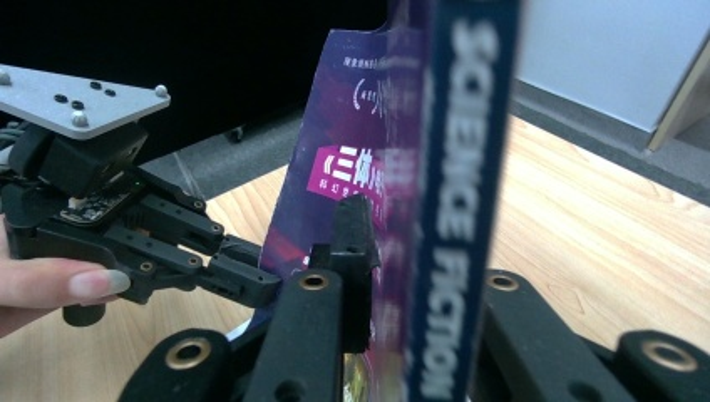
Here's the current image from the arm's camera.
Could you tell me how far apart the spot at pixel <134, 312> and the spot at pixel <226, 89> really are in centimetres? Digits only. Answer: 117.3
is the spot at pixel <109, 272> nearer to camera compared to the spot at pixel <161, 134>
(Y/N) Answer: Y
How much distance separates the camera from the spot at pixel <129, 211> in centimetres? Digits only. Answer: 20.7
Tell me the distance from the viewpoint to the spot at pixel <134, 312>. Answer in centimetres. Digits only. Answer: 30.8
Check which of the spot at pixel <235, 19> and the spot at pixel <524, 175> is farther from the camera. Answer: spot at pixel <235, 19>
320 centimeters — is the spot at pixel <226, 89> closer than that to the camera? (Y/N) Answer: Y
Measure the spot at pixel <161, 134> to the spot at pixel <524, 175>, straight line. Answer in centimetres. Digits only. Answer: 126.7
